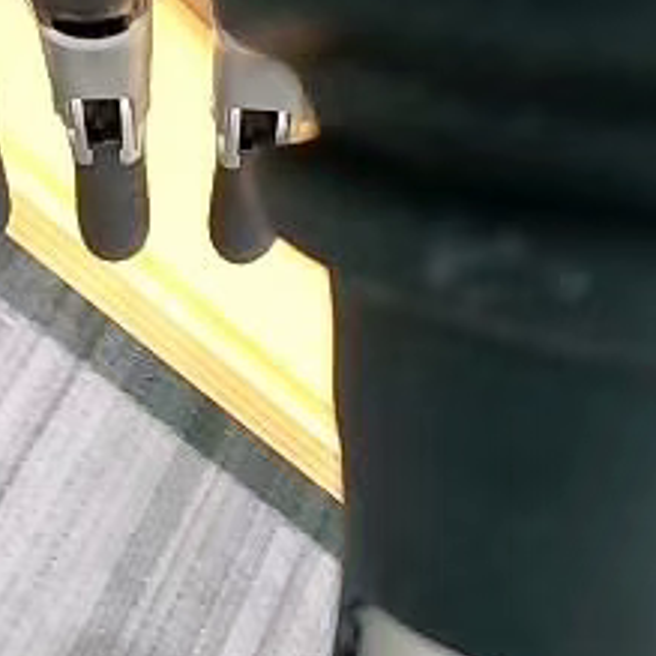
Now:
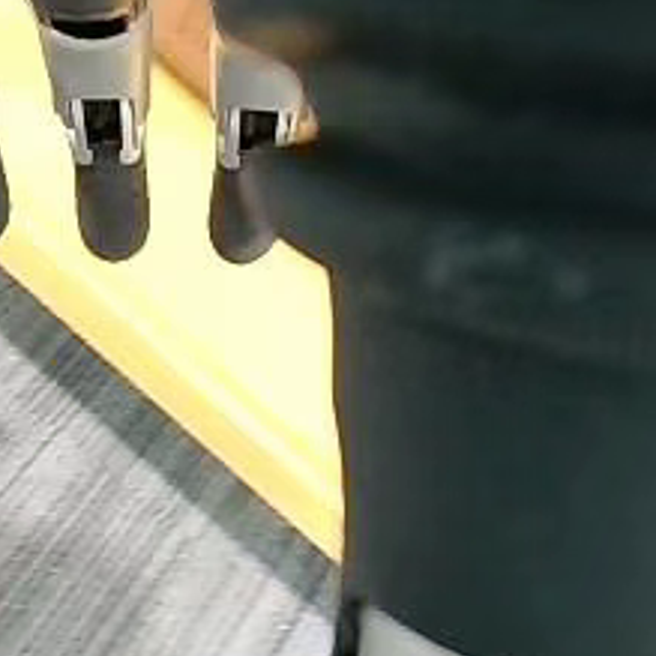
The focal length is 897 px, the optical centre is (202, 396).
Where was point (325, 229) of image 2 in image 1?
on the gripper
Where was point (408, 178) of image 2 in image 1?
on the gripper
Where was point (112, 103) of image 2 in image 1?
on the gripper
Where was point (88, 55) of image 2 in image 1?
on the gripper
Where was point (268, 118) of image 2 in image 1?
on the gripper
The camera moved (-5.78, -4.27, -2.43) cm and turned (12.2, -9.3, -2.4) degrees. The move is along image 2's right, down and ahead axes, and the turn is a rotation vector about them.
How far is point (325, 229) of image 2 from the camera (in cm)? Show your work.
In image 1: it moves with the camera, so can't triangulate
Estimated depth ≈ 6.3 cm
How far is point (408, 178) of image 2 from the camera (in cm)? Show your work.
In image 1: it moves with the camera, so can't triangulate
Estimated depth ≈ 5.8 cm
